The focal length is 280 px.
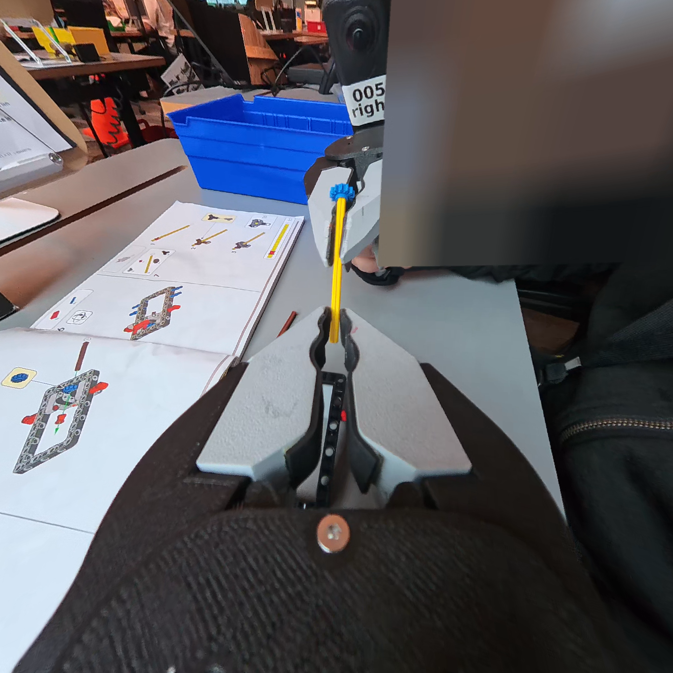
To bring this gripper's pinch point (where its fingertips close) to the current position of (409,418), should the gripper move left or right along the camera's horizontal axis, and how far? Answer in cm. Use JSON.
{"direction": "right", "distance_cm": 2.0}

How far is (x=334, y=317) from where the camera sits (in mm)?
138

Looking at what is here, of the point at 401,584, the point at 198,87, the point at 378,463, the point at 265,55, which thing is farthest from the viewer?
the point at 198,87

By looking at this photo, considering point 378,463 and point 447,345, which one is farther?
point 447,345

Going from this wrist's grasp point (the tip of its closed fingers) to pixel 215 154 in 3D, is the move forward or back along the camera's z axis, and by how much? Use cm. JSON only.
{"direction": "forward", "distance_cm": 27.7}

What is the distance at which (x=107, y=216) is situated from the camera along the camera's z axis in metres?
0.401

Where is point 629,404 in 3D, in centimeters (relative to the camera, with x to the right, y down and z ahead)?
(19.4, 4.5, 18.7)

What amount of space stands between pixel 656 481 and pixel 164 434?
0.807 feet

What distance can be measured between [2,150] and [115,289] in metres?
0.212

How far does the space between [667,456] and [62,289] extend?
504 millimetres

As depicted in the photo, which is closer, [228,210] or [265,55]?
[228,210]

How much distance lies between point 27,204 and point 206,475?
58.9cm

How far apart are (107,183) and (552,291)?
0.714m

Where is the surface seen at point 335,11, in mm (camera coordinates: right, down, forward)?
(-1, -197, 171)

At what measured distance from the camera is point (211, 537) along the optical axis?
0.161 feet

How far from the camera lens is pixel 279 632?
0.040m

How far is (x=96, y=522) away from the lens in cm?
15.6

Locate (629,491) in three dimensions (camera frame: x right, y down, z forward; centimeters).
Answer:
(17.1, 9.1, 16.5)

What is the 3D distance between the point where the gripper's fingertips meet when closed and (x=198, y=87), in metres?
3.623

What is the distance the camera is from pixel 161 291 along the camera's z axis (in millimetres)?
288

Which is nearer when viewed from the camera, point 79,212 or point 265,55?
point 79,212

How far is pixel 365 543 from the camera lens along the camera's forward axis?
0.159 ft

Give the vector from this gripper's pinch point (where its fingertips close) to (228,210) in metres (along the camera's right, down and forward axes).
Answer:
(-0.159, -0.170, 0.264)

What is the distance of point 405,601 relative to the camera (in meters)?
0.042

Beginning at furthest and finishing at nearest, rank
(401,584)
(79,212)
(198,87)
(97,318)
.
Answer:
1. (198,87)
2. (79,212)
3. (97,318)
4. (401,584)

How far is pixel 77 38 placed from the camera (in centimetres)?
151.9

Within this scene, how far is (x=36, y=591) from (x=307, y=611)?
19.1 centimetres
